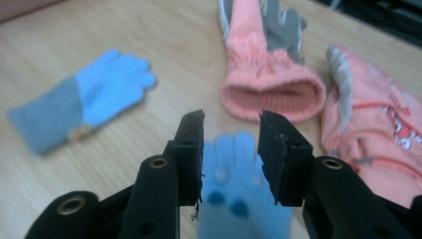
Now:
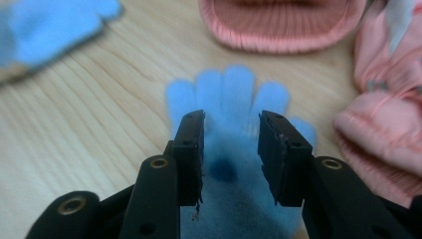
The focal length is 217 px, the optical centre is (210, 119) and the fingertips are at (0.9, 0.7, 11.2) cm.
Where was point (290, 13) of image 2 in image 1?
[279, 98]
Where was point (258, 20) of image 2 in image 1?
[258, 102]
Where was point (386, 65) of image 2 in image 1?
[339, 139]
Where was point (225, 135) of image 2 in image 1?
[237, 183]
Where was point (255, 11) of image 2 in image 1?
[256, 96]
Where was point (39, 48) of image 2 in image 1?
[99, 112]
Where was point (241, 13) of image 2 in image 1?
[247, 97]
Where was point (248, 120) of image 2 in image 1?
[253, 174]
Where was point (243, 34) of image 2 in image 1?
[247, 110]
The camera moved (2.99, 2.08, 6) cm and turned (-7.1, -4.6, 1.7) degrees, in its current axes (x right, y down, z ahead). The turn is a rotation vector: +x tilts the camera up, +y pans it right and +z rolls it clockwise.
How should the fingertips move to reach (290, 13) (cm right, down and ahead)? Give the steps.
Same point in image 1: (279, 98)
Lens distortion: small
Corrected for the turn = (279, 98) rotated by (7.1, 4.6, -1.7) degrees = (299, 67)
Parallax in y = 67 − 13 = 54 px
Pixels from centre = 67 − 119 = -52 px
Depth = (focal length × move down − pixels from centre × move ahead) / parallax = (217 × 2.08 − (-52) × 6) / 54 = (451.36 − (-312)) / 54 = 763.36 / 54 = 14.1 cm
Right of the camera = (x − centre x) × depth / focal length = (290 − 210) × 14.1 / 217 = 5.2 cm
Down from the camera = (y − centre y) × depth / focal length = (13 − 119) × 14.1 / 217 = -6.9 cm
From the fingertips = (right, down, depth) − fingertips = (5.2, -6.9, 14.1) − (0.9, 0.7, 11.2) = (4.3, -7.6, 2.9) cm
Between the fingers? no
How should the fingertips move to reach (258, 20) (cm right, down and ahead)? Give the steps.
Same point in image 1: (258, 102)
Lens distortion: small
Corrected for the turn = (258, 102) rotated by (7.1, 4.6, -1.7) degrees = (277, 72)
Parallax in y = 72 − 20 = 52 px
Pixels from centre = 72 − 119 = -47 px
Depth = (focal length × move down − pixels from centre × move ahead) / parallax = (217 × 2.08 − (-47) × 6) / 52 = (451.36 − (-282)) / 52 = 733.36 / 52 = 14.1 cm
Right of the camera = (x − centre x) × depth / focal length = (258 − 210) × 14.1 / 217 = 3.1 cm
Down from the camera = (y − centre y) × depth / focal length = (20 − 119) × 14.1 / 217 = -6.4 cm
From the fingertips = (right, down, depth) − fingertips = (3.1, -6.4, 14.1) − (0.9, 0.7, 11.2) = (2.2, -7.1, 2.9) cm
Between the fingers? no
